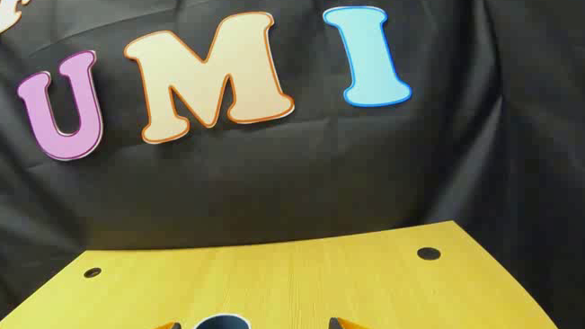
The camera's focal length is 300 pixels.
Seen from the camera, the spot at pixel x=25, y=124 lies at a depth of 54.1 centimetres.
Depth comparison of the spot at pixel x=280, y=111 and the spot at pixel x=333, y=292: the farther is the spot at pixel x=280, y=111.
The image puts the spot at pixel x=201, y=303 at a depth of 44.3 centimetres.
As for the spot at pixel x=360, y=301 and the spot at pixel x=239, y=43, the farther away is the spot at pixel x=239, y=43.
The distance from the camera to the spot at pixel x=107, y=132 comes out to 60.9 centimetres.
The direct distance between the spot at pixel x=239, y=43 and the spot at pixel x=25, y=124 works out to 64.0 centimetres.
